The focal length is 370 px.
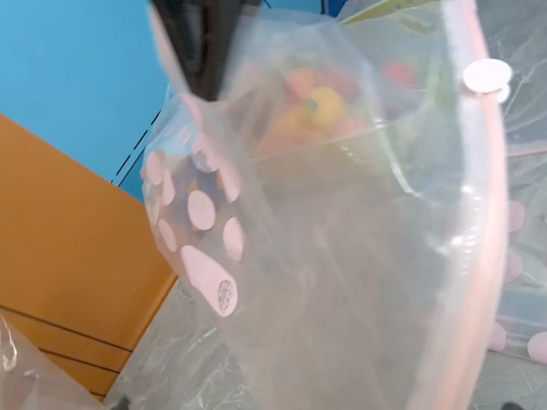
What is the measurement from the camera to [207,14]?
5.67 inches

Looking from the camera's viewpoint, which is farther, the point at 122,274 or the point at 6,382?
the point at 122,274

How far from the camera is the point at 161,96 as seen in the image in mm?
608

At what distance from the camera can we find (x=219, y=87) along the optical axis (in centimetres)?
17.3

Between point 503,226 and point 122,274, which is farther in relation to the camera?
point 122,274

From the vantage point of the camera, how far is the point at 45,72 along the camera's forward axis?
1.718 feet

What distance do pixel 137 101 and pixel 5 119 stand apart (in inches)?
6.25

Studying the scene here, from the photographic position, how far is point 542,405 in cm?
22.6

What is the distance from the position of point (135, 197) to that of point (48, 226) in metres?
0.116

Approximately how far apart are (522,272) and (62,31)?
23.42 inches

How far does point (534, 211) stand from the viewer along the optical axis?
0.955 feet

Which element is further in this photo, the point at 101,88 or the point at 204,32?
the point at 101,88

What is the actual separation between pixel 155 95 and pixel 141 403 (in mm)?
416

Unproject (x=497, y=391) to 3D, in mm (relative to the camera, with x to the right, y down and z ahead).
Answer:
(162, 126, 248)

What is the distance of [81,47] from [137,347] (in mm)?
412

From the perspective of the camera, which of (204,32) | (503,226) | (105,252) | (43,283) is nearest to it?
(503,226)

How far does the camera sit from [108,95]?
0.569 meters

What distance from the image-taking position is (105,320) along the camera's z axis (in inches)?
24.16

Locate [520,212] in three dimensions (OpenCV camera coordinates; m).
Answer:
(0.214, 0.006, 0.297)

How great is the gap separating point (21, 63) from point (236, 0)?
481mm

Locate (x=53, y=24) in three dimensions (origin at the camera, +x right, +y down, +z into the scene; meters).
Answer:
(-0.277, -0.218, 0.522)

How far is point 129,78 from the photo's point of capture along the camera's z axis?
58.0 centimetres

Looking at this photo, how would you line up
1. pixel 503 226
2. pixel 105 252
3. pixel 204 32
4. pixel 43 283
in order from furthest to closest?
pixel 105 252 > pixel 43 283 > pixel 204 32 > pixel 503 226
